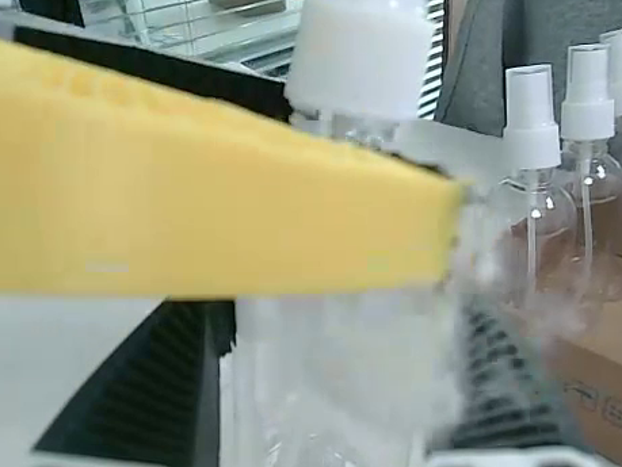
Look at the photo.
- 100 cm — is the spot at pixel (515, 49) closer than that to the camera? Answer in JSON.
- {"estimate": true}
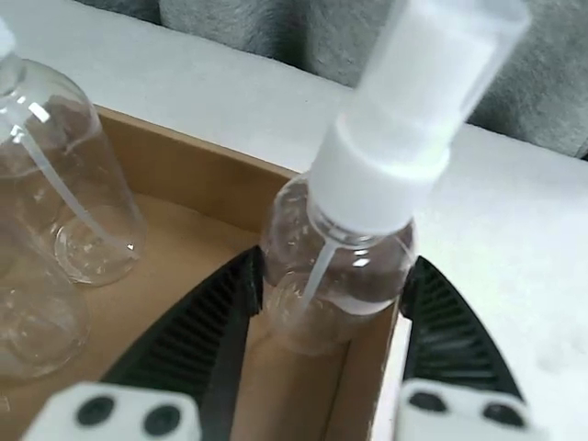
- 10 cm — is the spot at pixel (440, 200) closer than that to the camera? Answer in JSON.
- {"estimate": false}
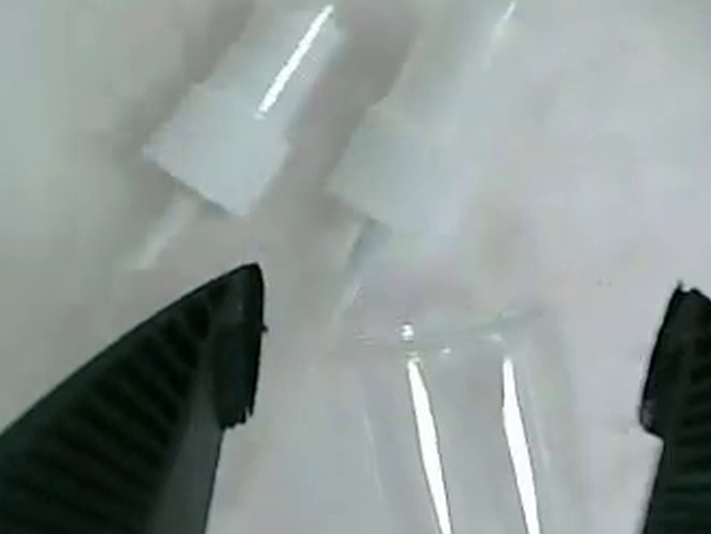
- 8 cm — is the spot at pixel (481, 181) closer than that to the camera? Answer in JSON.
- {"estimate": false}
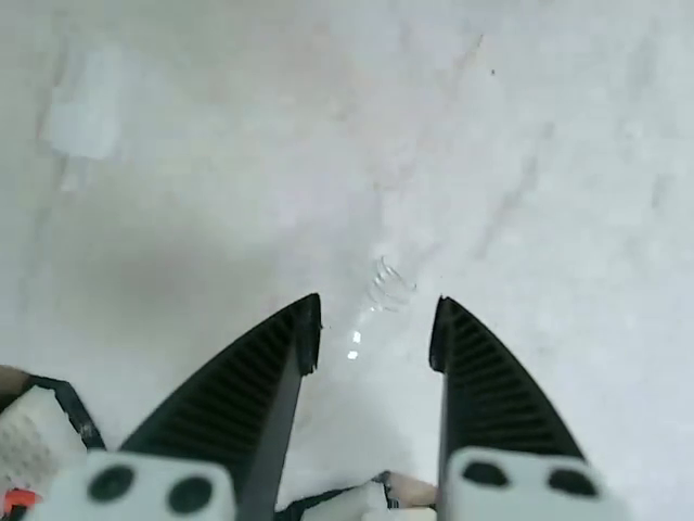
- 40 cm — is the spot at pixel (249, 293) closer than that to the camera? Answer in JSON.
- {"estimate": true}
